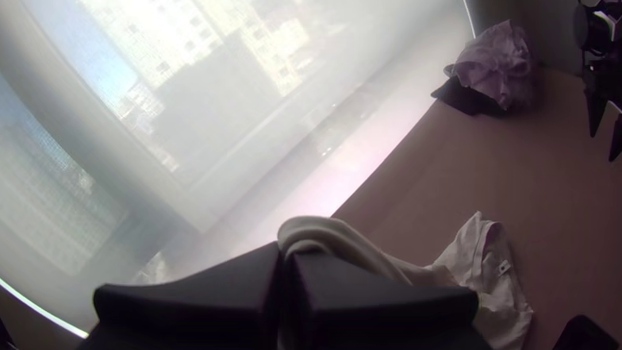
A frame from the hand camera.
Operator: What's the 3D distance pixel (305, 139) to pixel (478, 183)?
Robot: 43.1 centimeters
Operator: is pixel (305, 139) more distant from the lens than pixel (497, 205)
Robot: Yes
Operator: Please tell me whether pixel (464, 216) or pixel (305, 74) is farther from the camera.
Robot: Pixel (305, 74)
